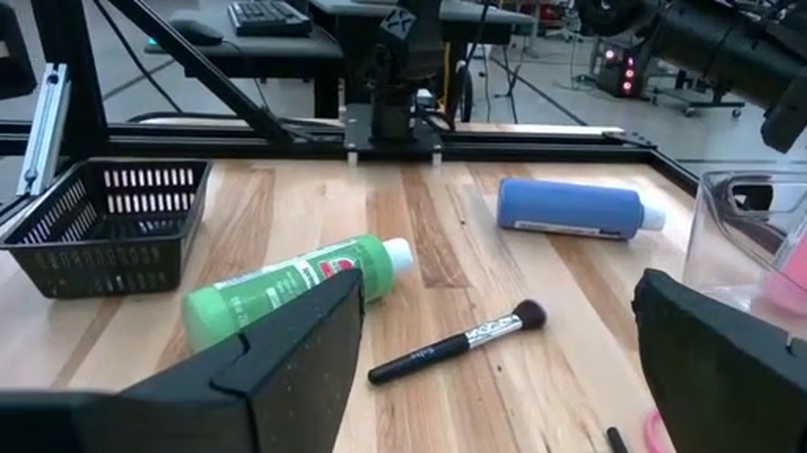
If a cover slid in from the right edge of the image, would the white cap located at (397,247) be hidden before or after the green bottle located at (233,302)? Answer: before
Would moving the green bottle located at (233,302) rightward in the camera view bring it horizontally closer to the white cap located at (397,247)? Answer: yes
